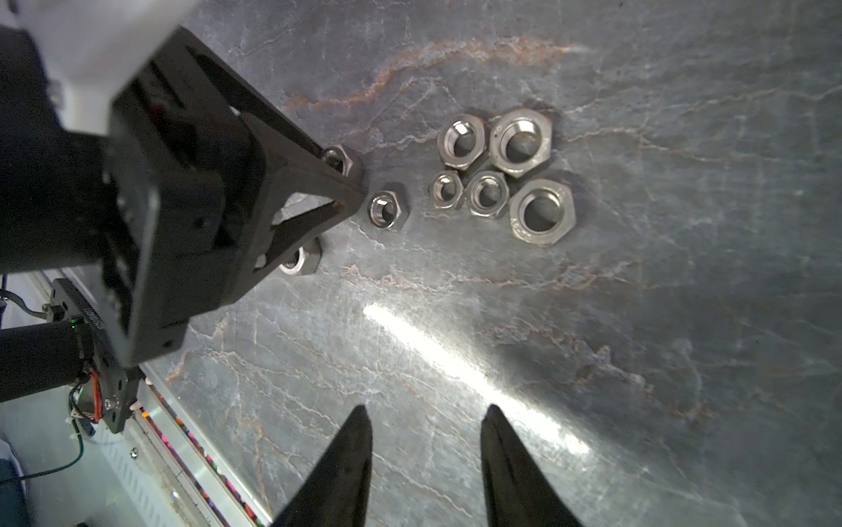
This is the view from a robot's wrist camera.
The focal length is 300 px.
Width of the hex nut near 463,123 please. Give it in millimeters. In reality, the hex nut near 463,123 is 22 mm wide.
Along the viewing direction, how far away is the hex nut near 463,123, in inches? From the viewpoint of this photo, the hex nut near 463,123 is 5.3 in away.
